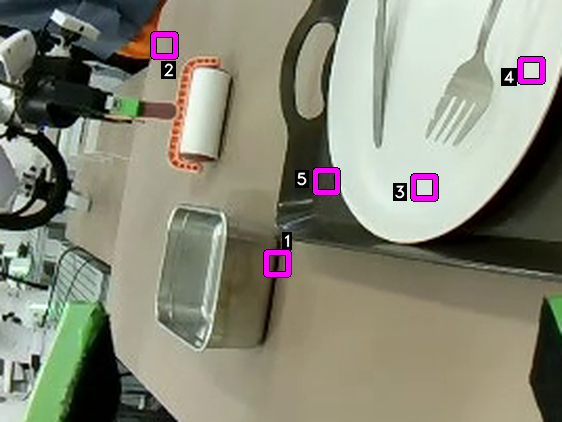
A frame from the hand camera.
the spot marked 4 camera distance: 371 mm
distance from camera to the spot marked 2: 1220 mm
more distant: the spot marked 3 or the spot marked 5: the spot marked 5
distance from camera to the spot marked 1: 673 mm
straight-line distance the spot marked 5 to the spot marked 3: 159 mm
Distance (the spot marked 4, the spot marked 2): 929 mm
